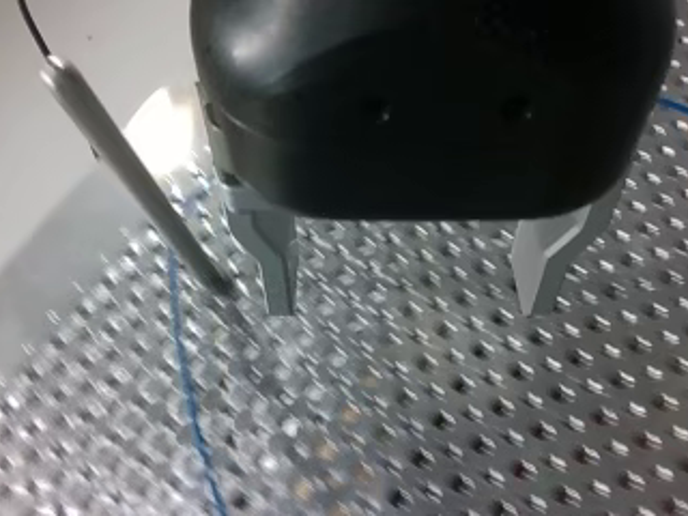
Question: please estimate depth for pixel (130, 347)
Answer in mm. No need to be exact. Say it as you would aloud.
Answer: three hundred forty-one millimetres

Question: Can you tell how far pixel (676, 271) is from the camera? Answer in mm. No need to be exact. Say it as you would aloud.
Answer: three hundred nineteen millimetres

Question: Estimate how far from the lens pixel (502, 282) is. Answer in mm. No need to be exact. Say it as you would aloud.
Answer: three hundred twenty-nine millimetres

